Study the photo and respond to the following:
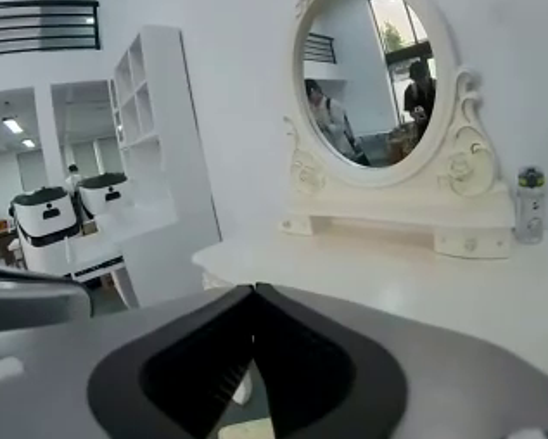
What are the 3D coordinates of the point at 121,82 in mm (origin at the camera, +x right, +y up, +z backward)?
(-1127, 960, -1544)

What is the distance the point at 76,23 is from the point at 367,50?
390.5 centimetres

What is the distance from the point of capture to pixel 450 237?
547 mm

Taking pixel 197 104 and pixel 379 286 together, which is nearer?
pixel 379 286

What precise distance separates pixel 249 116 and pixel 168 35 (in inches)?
31.78

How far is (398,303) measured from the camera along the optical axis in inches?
19.22

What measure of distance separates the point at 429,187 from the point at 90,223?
2.585 m

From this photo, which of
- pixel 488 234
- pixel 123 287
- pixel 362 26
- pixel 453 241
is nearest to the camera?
pixel 488 234

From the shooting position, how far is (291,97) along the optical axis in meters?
0.836

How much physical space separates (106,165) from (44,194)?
2986 mm

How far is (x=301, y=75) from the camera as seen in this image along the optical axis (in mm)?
810

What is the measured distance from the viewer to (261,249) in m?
0.871

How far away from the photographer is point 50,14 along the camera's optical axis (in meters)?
1.948

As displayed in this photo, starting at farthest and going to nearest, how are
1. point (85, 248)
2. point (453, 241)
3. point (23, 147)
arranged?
point (23, 147), point (85, 248), point (453, 241)

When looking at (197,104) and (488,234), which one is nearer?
(488,234)

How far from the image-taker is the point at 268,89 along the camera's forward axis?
0.925 m

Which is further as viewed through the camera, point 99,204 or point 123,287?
point 99,204

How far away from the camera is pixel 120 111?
164.4cm

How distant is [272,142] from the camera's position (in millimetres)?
1019

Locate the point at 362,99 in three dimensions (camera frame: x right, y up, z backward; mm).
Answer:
(274, 354, -710)

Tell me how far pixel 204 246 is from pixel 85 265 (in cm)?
66.4

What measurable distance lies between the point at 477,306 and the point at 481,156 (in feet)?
1.153

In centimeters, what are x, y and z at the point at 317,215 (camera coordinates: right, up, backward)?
(13.6, 1.2, -82.3)
